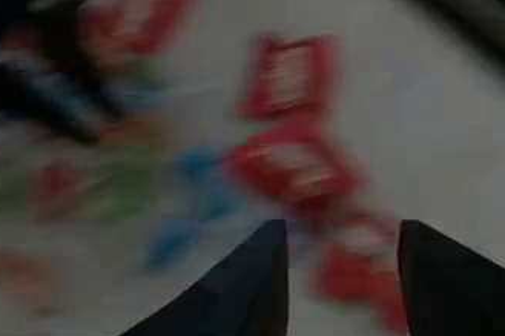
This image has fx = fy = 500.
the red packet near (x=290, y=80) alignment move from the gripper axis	left: 1.9 centimetres, down: 2.6 centimetres
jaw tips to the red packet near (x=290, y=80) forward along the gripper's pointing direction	28.2 centimetres
